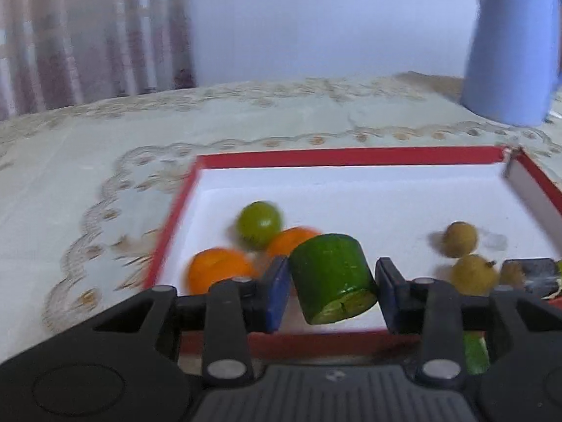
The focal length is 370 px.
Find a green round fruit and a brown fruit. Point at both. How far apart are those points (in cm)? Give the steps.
Green round fruit: at (259, 224), depth ≈ 24.6 cm
Brown fruit: at (461, 237), depth ≈ 25.2 cm
Gap in the image plane ≈ 14.3 cm
Depth gap = 25.2 − 24.6 = 0.6 cm
Straight-line distance = √(gap in the image plane² + depth gap²) = √(14.3² + 0.6²) = 14.3 cm
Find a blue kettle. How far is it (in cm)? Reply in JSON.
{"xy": [512, 73], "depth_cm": 47.7}
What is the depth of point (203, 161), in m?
0.316
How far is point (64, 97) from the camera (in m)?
0.745
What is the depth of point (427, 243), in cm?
27.4
